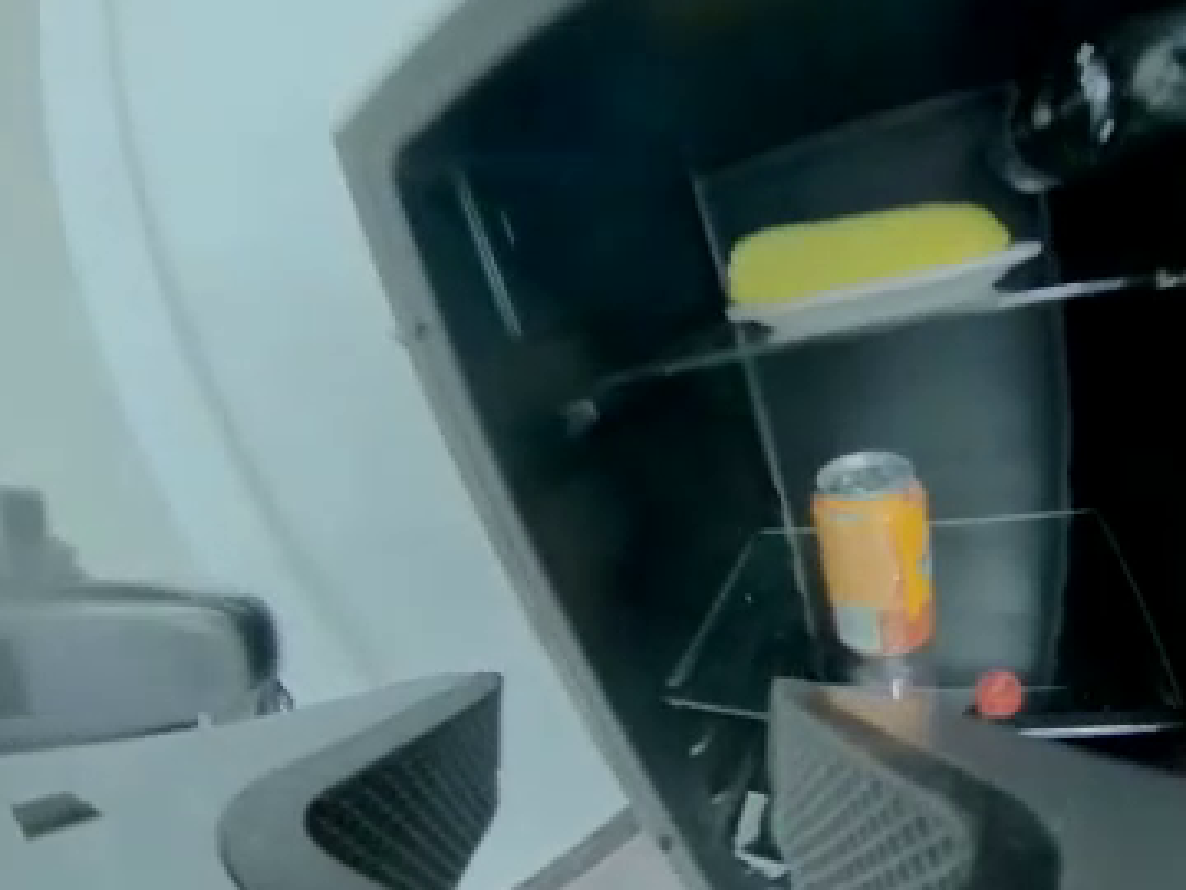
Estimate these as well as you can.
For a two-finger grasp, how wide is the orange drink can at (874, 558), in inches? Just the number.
2.6
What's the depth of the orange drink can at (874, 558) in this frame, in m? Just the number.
0.264
